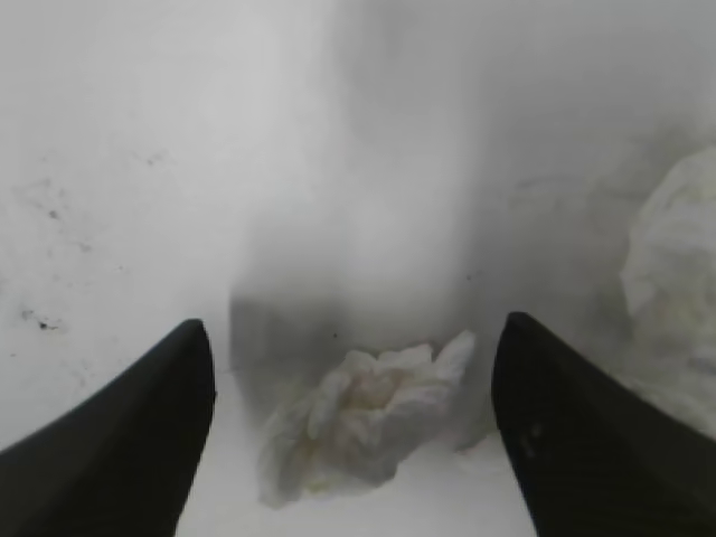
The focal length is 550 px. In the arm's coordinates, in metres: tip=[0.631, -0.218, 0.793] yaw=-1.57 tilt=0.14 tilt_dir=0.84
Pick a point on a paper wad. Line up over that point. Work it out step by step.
Paper wad: at (364, 420)
Going straight down, the gripper lands at: (357, 348)
Error right in the image ≈ 0.002 m
Error up in the image ≈ -0.016 m
Image right, in the arm's axes = (cos(yaw), sin(yaw)) = (cos(-1.57), sin(-1.57)) = (0.001, -1.000)
Image up, in the arm's axes = (-sin(yaw), cos(yaw)) = (1.000, 0.001)
Move = error right × image right + error up × image up = 0.002 × (0.001, -1.000) + (-0.016) × (1.000, 0.001) = (-0.016, -0.002) m
New position = tip + move = (0.631, -0.218) + (-0.016, -0.002) = (0.615, -0.220) m
Distance to move = √((-0.016)² + (-0.002)²) = 0.016 m
Already lined up (within 0.02 m)? 0.016 < 0.02, so yes
